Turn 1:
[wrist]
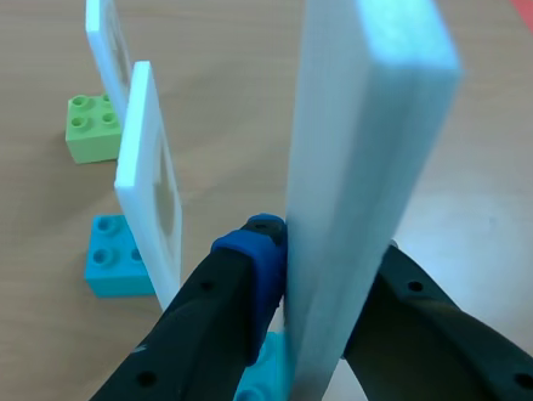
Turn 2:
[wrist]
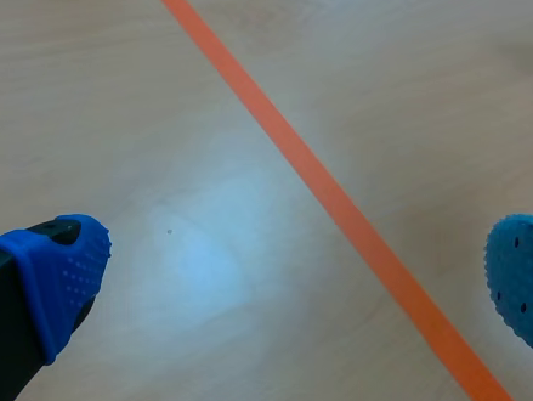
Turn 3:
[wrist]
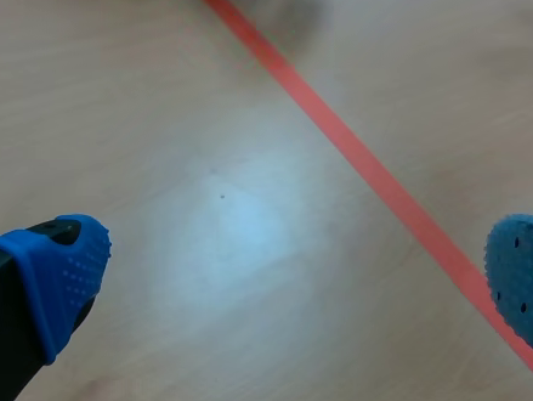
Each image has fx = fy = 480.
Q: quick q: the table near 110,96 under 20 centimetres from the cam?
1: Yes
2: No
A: 2: No
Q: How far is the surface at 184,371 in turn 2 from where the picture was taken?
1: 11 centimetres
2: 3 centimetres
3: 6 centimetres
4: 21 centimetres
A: 4: 21 centimetres
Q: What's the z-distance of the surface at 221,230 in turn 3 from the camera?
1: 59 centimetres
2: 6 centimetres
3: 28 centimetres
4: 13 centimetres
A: 3: 28 centimetres
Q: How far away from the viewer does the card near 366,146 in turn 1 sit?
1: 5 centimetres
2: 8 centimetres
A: 1: 5 centimetres
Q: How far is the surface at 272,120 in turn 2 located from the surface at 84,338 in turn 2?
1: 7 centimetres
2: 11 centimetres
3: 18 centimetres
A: 3: 18 centimetres
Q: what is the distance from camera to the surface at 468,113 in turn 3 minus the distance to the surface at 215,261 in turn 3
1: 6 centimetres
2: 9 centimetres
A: 2: 9 centimetres
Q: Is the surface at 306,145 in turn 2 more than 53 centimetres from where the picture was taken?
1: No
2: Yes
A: 1: No
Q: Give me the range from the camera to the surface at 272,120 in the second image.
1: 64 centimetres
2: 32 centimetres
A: 2: 32 centimetres
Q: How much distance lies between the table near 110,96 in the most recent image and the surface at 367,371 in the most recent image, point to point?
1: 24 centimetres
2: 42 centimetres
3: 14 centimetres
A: 1: 24 centimetres
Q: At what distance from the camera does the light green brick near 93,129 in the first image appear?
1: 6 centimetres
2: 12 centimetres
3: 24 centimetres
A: 3: 24 centimetres
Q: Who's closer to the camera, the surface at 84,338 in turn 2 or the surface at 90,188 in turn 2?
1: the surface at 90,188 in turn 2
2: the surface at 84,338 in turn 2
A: 2: the surface at 84,338 in turn 2
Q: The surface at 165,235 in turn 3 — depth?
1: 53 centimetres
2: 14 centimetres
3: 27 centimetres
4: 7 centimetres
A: 3: 27 centimetres
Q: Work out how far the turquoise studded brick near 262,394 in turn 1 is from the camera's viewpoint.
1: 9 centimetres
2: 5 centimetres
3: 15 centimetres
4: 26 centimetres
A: 3: 15 centimetres
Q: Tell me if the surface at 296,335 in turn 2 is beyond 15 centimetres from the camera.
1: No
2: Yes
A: 2: Yes
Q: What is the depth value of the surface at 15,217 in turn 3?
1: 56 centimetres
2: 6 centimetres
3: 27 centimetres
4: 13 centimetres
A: 3: 27 centimetres
